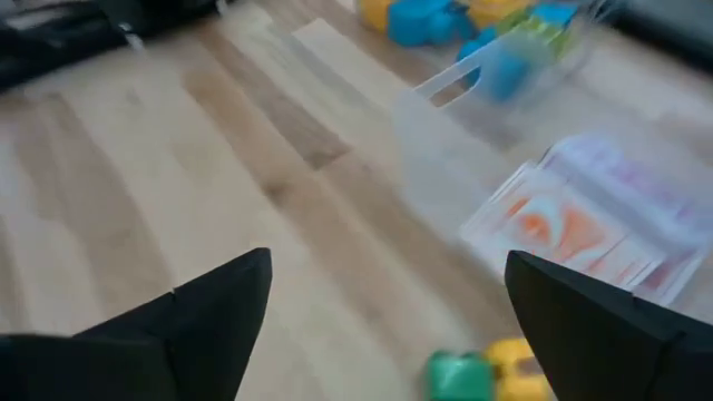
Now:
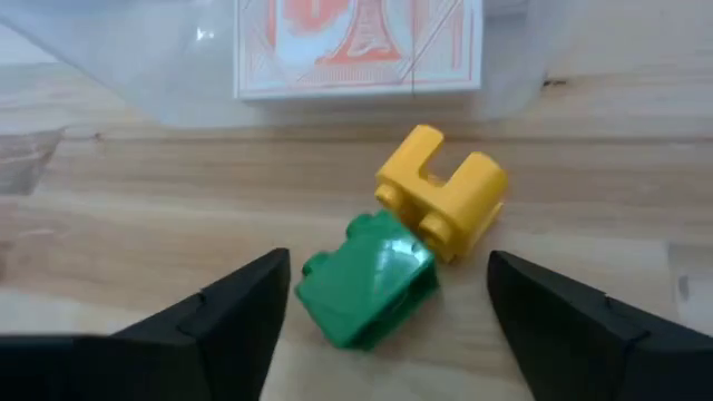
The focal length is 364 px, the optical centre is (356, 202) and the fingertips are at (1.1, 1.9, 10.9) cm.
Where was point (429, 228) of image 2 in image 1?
[497, 389]
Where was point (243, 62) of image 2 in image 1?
[474, 224]
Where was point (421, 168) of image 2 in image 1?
[516, 360]
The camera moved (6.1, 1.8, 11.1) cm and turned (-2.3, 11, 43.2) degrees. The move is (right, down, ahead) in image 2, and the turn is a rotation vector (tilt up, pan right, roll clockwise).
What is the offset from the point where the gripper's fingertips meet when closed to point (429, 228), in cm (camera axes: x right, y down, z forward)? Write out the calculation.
In image 1: (497, 389)
Lens distortion: too large to triangulate
Depth by eye ≈ 9.3 cm
Right of the camera = (x - centre x) · depth / focal length = (429 - 356) · 9.3 / 364 = 1.9 cm
Down from the camera = (y - centre y) · depth / focal length = (228 - 202) · 9.3 / 364 = 0.7 cm
From the fingertips = (right, down, depth) - fingertips = (1.9, 0.7, 9.3) - (1.1, 1.9, 10.9) = (0.8, -1.2, -1.6) cm
If I closed now, would that point be between the fingertips? maybe
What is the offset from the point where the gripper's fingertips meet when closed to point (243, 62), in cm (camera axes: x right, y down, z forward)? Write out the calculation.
In image 1: (474, 224)
Lens distortion: small
Corrected for the turn = (474, 224) rotated by (2.3, -11, -43.2) degrees = (386, 151)
Parallax in x = 386 - 243 = 143 px
Pixels from centre = 386 - 356 = 30 px
Depth = (focal length · move right - pixels from centre · move ahead) / parallax = (364 · 6.1 - 30 · 11.1) / 143 = (2220.4 - 333) / 143 = 1887.4 / 143 = 13.2 cm
Right of the camera = (x - centre x) · depth / focal length = (243 - 356) · 13.2 / 364 = -4.1 cm
Down from the camera = (y - centre y) · depth / focal length = (62 - 202) · 13.2 / 364 = -5.1 cm
From the fingertips = (right, down, depth) - fingertips = (-4.1, -5.1, 13.2) - (1.1, 1.9, 10.9) = (-5.2, -7.0, 2.3) cm
If I closed now, would that point be between the fingertips? no
